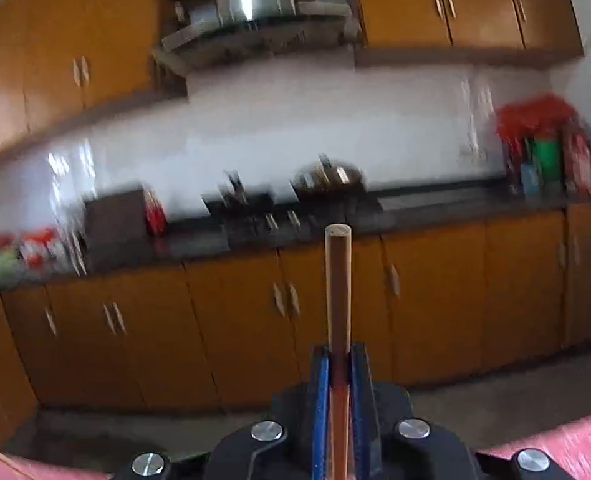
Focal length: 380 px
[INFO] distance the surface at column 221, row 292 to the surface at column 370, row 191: 3 feet
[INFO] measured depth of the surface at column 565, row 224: 4 feet
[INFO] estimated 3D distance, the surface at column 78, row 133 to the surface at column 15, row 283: 3 feet
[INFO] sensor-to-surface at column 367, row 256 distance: 4 feet
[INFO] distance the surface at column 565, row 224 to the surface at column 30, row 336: 8 feet
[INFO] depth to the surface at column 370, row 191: 6 feet
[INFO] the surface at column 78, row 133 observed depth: 6 feet
